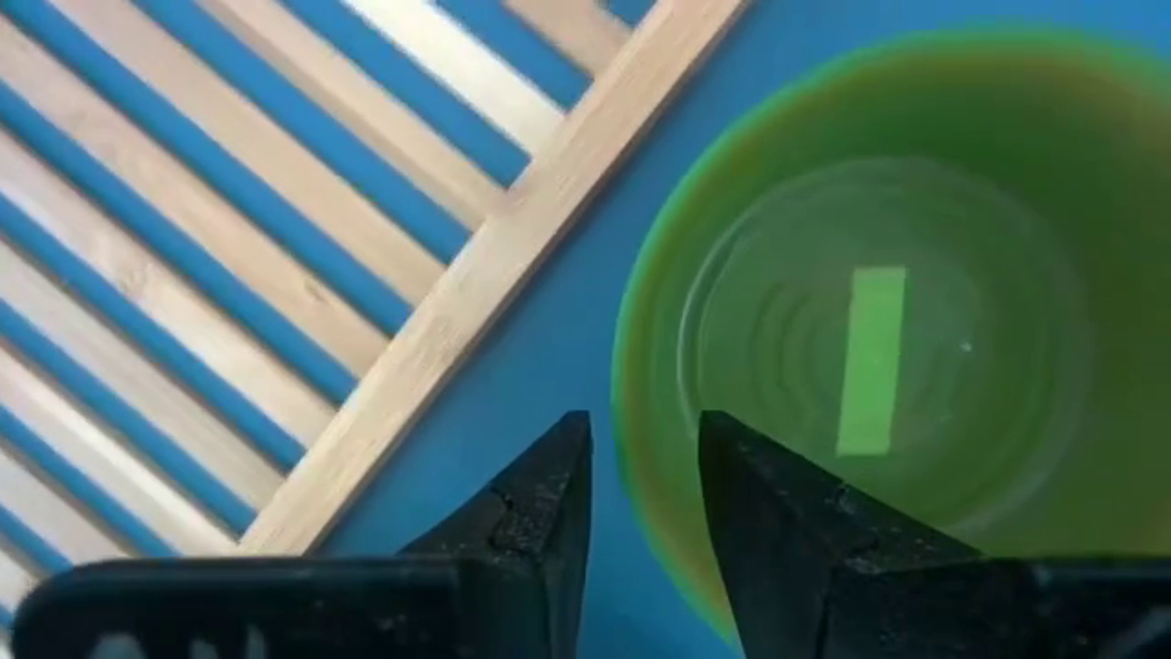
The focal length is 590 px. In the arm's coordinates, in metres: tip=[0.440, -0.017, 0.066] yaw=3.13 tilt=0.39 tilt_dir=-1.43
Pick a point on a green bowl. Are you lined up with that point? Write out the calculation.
Green bowl: at (778, 330)
Where the gripper would land: (644, 430)
Error right in the image ≈ 0.033 m
Error up in the image ≈ 0.020 m
Image right, in the arm's axes = (cos(yaw), sin(yaw)) = (cos(3.13), sin(3.13)) = (-1.000, 0.012)
Image up, in the arm's axes = (-sin(yaw), cos(yaw)) = (-0.012, -1.000)
Move = error right × image right + error up × image up = 0.033 × (-1.000, 0.012) + 0.020 × (-0.012, -1.000) = (-0.033, -0.020) m
New position = tip + move = (0.440, -0.017) + (-0.033, -0.020) = (0.407, -0.037) m
Distance to move = √((-0.033)² + (-0.020)²) = 0.039 m
Lined up (within 0.02 m)? 0.039 ≥ 0.02, so no
